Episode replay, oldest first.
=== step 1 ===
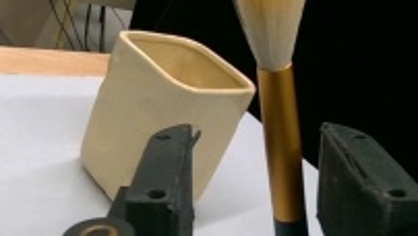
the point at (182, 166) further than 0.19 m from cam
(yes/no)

no

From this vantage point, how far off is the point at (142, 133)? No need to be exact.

Approximately 0.29 m.

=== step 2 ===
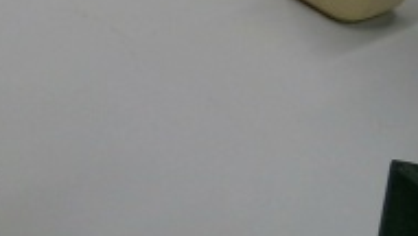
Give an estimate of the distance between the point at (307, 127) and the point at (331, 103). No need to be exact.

Around 0.03 m, point to point.

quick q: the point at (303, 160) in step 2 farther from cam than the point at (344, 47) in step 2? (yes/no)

no

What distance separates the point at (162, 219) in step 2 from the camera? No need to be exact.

Maybe 0.22 m.

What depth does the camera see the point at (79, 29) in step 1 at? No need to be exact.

It's roughly 1.81 m from the lens.

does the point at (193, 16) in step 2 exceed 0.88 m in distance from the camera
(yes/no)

no

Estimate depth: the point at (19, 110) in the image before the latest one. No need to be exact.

0.37 m or so.

